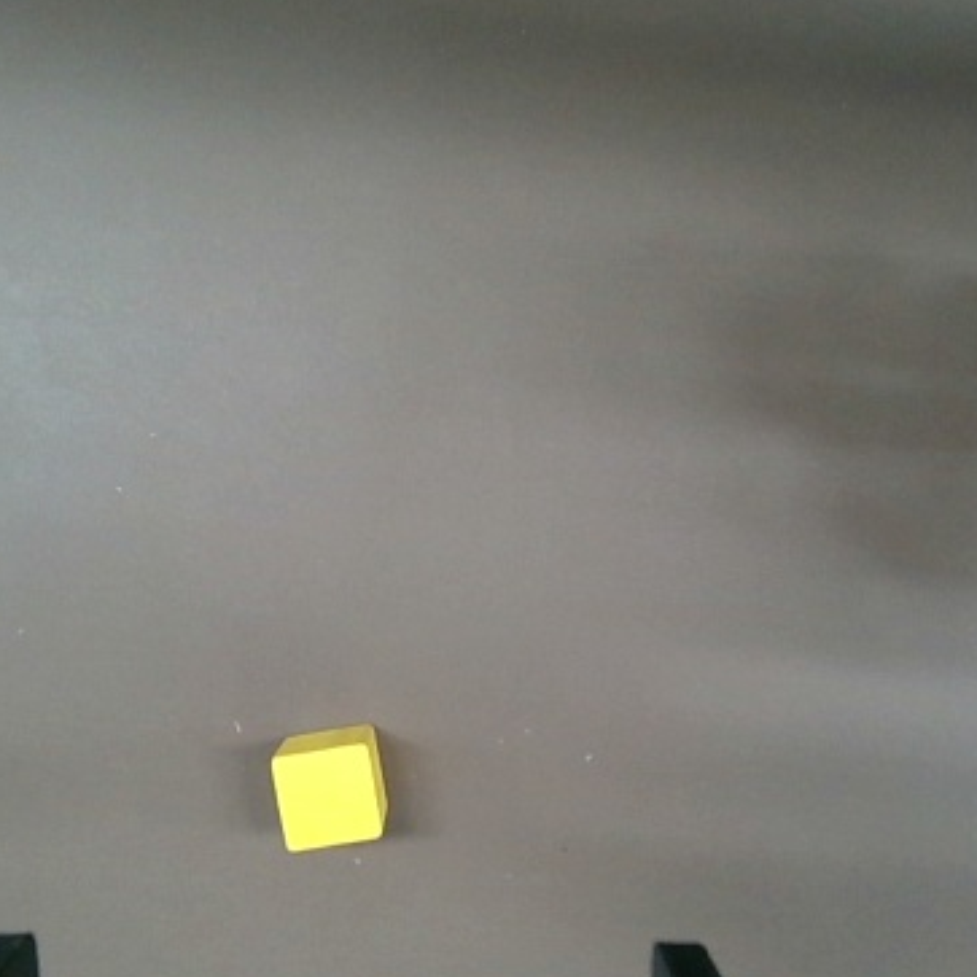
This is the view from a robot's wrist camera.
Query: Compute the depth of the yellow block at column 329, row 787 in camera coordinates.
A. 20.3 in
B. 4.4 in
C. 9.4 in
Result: A.
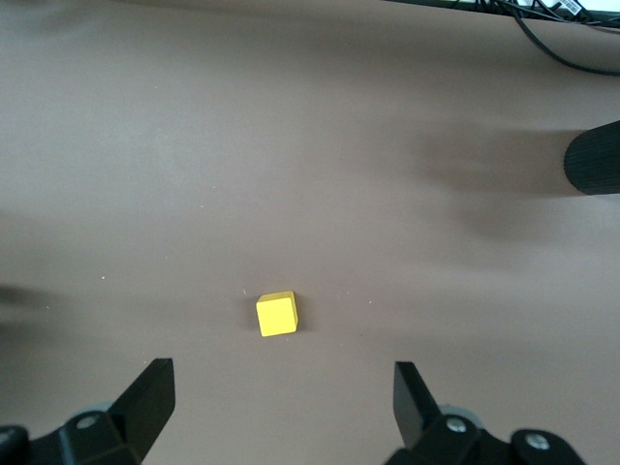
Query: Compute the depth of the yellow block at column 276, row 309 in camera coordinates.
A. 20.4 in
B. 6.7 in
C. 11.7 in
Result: A.
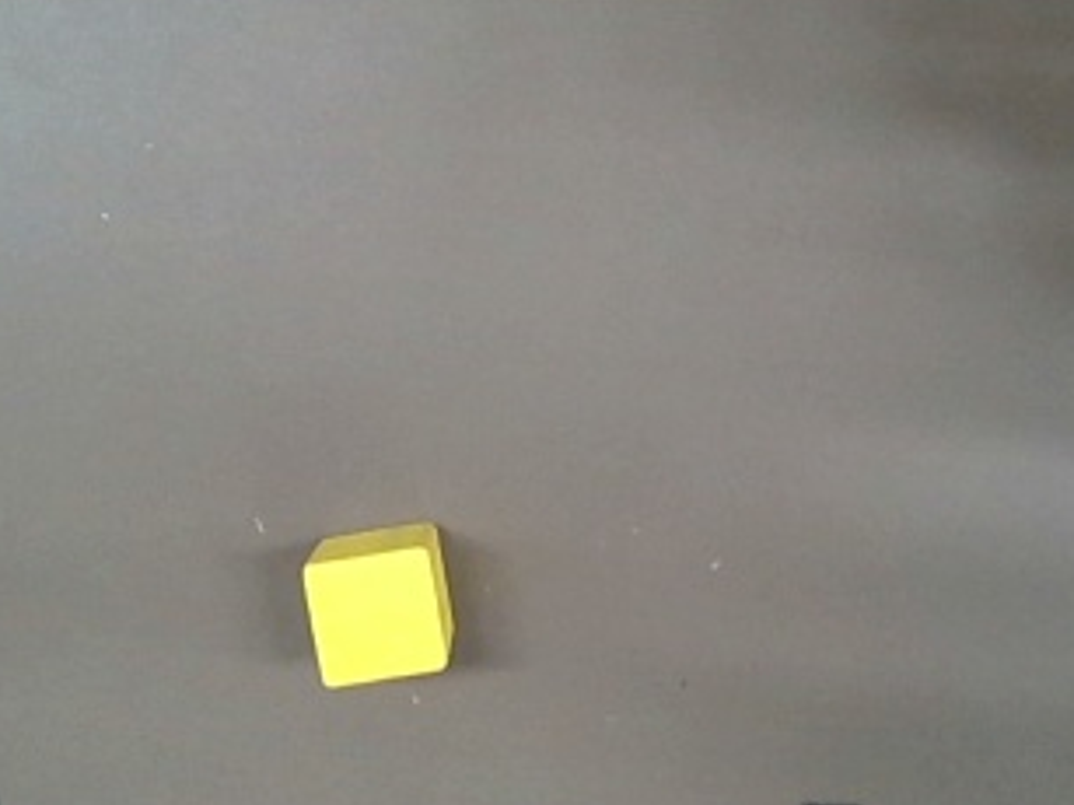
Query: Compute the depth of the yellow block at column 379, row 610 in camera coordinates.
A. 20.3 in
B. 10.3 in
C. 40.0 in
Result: A.
